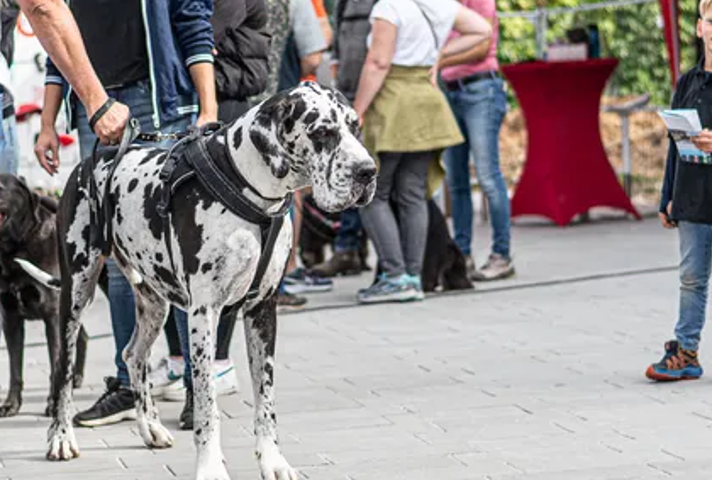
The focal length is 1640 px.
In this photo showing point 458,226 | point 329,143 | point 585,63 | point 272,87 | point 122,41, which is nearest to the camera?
point 329,143

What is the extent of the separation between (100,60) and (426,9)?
11.0 ft

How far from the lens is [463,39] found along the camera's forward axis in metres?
9.16

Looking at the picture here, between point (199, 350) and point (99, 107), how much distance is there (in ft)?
2.42

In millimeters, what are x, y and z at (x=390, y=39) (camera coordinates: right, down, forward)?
(176, -1016, 8340)

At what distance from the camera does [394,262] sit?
8.52 meters

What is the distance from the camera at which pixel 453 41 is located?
9.24 m

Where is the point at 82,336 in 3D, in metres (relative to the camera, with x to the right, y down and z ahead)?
(-0.95, 0.34, 5.71)

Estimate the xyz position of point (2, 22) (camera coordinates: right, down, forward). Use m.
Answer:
(-1.32, -0.81, 6.08)

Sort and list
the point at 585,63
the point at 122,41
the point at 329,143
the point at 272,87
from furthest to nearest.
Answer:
the point at 585,63
the point at 272,87
the point at 122,41
the point at 329,143

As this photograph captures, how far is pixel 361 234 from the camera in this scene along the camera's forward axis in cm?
993

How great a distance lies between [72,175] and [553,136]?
760 centimetres

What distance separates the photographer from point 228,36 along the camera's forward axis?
19.6ft

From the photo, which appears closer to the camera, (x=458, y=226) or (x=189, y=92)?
(x=189, y=92)

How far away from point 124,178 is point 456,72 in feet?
16.1

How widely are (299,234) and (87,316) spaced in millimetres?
1412

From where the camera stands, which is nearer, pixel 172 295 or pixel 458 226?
pixel 172 295

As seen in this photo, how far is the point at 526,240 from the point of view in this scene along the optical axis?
1172cm

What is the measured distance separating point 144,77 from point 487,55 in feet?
14.2

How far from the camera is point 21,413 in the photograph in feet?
19.6

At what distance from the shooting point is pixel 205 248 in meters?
4.56

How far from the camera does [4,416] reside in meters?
5.85

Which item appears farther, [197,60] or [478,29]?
[478,29]
